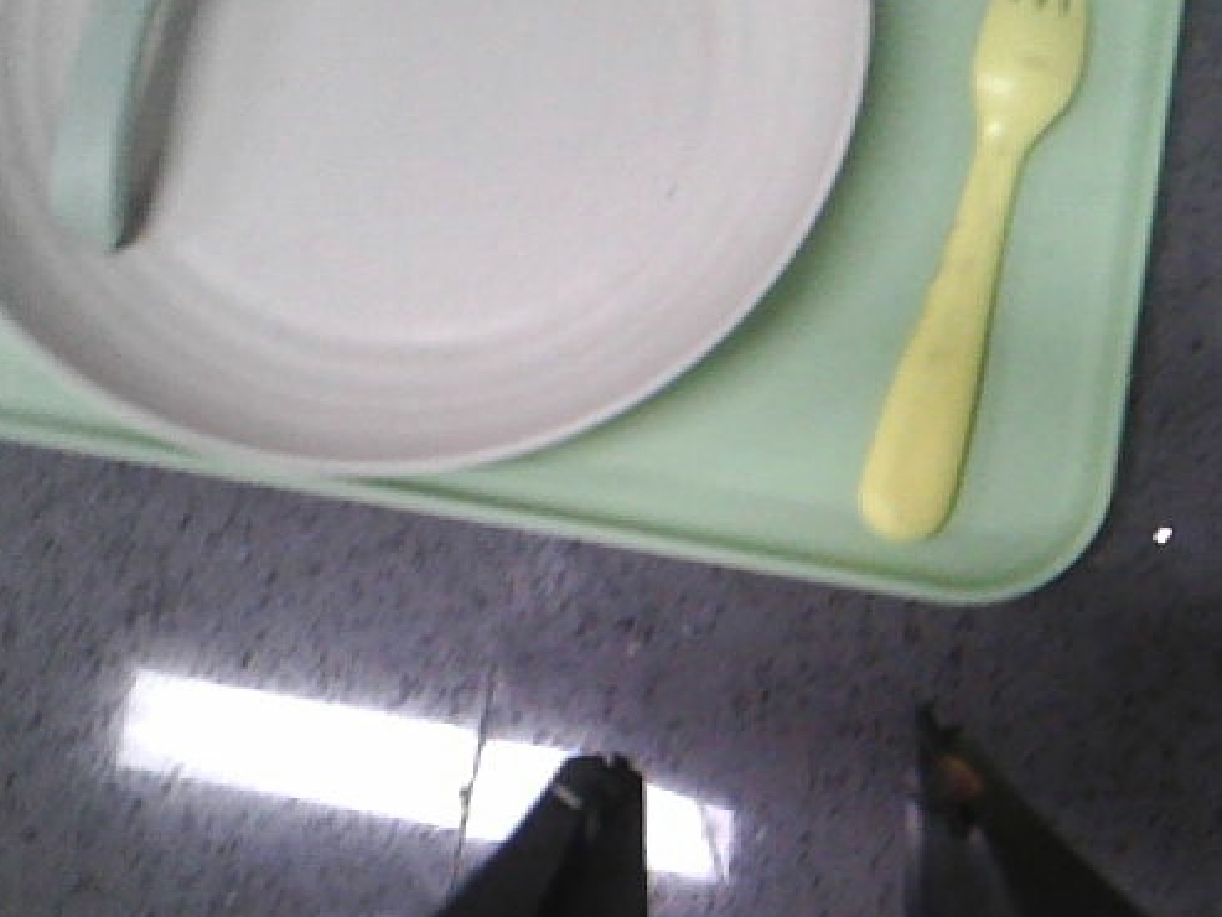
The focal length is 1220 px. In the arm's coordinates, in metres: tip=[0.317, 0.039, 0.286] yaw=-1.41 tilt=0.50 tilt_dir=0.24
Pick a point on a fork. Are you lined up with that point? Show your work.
Fork: at (1029, 63)
Going straight down, the gripper lands at: (805, 737)
Gap right in the image ≈ 0.057 m
Gap up in the image ≈ 0.161 m
Image right, in the arm's axes = (cos(yaw), sin(yaw)) = (cos(-1.41), sin(-1.41)) = (0.160, -0.987)
Image up, in the arm's axes = (-sin(yaw), cos(yaw)) = (0.987, 0.160)
Move = gap right × image right + gap up × image up = 0.057 × (0.160, -0.987) + 0.161 × (0.987, 0.160) = (0.168, -0.030) m
Goal = tip + move = (0.317, 0.039) + (0.168, -0.030) = (0.485, 0.009) m
Length of the move = √(0.168² + (-0.030)²) = 0.171 m
Lined up (within 0.02 m)? 0.171 ≥ 0.02, so no
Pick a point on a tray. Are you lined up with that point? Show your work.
Tray: at (732, 472)
Going straight down, the gripper lands at: (805, 737)
Gap right in the image ≈ -0.016 m
Gap up in the image ≈ 0.063 m
Image right, in the arm's axes = (cos(yaw), sin(yaw)) = (cos(-1.41), sin(-1.41)) = (0.160, -0.987)
Image up, in the arm's axes = (-sin(yaw), cos(yaw)) = (0.987, 0.160)
Move = gap right × image right + gap up × image up = -0.016 × (0.160, -0.987) + 0.063 × (0.987, 0.160) = (0.060, 0.026) m
Goal = tip + move = (0.317, 0.039) + (0.060, 0.026) = (0.377, 0.065) m
Length of the move = √(0.060² + 0.026²) = 0.065 m
Lined up (within 0.02 m)? 0.065 ≥ 0.02, so no
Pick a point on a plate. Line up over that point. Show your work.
Plate: at (484, 179)
Going straight down, the gripper lands at: (805, 737)
Gap right in the image ≈ -0.076 m
Gap up in the image ≈ 0.138 m
Image right, in the arm's axes = (cos(yaw), sin(yaw)) = (cos(-1.41), sin(-1.41)) = (0.160, -0.987)
Image up, in the arm's axes = (-sin(yaw), cos(yaw)) = (0.987, 0.160)
Move = gap right × image right + gap up × image up = -0.076 × (0.160, -0.987) + 0.138 × (0.987, 0.160) = (0.124, 0.097) m
Goal = tip + move = (0.317, 0.039) + (0.124, 0.097) = (0.441, 0.136) m
Length of the move = √(0.124² + 0.097²) = 0.157 m
Lined up before the move (within 0.02 m)? 0.157 ≥ 0.02, so no
